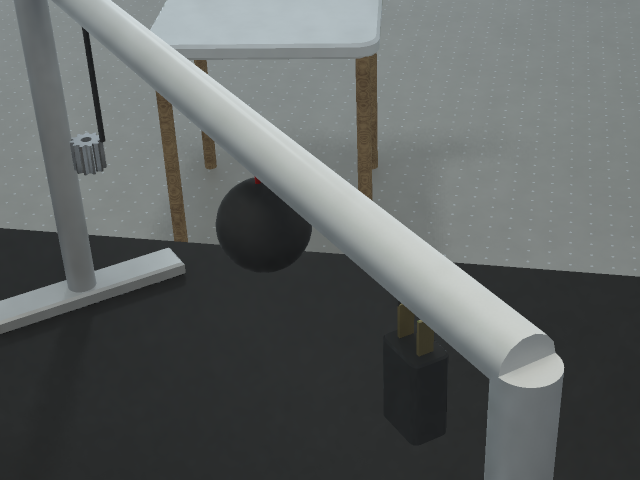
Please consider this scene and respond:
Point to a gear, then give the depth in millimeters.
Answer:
(88, 153), 674 millimeters

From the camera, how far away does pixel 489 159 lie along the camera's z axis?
2.571m

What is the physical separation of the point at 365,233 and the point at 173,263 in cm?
50.6

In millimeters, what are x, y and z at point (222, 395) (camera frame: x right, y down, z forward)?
(-67, 106, 749)

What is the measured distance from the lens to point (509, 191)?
2438mm

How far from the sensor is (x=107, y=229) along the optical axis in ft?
7.745

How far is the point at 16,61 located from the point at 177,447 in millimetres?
2699

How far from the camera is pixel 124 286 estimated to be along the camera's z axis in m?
0.854

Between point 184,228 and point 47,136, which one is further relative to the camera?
point 184,228

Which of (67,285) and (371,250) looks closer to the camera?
(371,250)

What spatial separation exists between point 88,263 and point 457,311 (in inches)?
21.15

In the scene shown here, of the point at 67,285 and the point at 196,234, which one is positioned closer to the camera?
the point at 67,285

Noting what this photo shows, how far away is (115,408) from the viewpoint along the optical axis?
29.20 inches

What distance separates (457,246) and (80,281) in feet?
4.882

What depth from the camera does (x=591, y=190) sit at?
7.966 feet

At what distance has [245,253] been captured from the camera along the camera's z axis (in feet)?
1.546

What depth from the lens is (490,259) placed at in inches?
86.78

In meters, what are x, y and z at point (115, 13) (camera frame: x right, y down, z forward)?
(-0.108, -0.120, 0.579)
